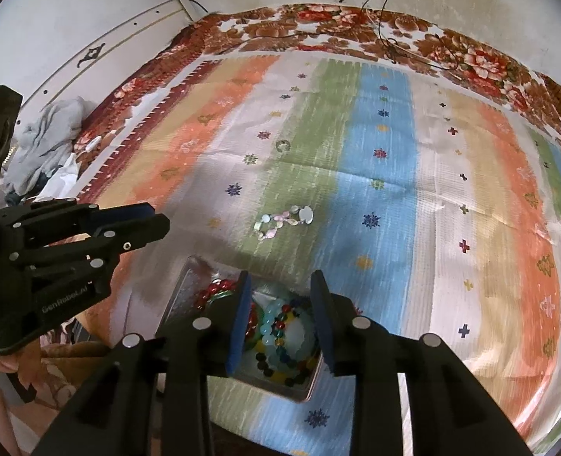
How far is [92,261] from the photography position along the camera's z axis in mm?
86

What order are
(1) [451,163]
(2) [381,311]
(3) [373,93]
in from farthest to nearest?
1. (3) [373,93]
2. (1) [451,163]
3. (2) [381,311]

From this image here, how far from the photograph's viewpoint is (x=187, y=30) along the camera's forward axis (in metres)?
0.751

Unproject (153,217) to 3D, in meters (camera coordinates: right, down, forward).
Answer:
(-0.086, -0.007, 0.146)

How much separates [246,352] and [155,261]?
0.545 ft

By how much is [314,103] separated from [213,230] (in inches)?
12.05

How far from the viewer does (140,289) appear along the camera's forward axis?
26.5 centimetres

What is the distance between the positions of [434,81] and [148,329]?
0.781 metres

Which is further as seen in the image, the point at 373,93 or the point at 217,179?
the point at 373,93

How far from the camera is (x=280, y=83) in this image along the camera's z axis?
462mm

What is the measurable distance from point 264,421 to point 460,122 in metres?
0.595

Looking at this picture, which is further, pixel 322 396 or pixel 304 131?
pixel 304 131

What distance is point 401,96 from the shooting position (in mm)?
408

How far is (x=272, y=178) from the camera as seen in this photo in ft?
1.100

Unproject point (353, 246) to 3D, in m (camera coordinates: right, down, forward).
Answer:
(0.087, 0.022, 0.273)

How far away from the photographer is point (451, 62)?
47.8 centimetres

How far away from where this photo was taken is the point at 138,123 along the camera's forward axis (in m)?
0.478

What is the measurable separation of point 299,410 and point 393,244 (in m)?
0.216

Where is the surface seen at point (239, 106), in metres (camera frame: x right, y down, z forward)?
(-0.084, -0.244, 0.432)

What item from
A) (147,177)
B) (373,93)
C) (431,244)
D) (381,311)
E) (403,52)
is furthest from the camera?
(403,52)

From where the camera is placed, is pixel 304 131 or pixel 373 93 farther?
pixel 373 93

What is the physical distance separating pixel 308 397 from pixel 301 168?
0.286 meters

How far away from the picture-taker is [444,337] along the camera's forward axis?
0.198 m
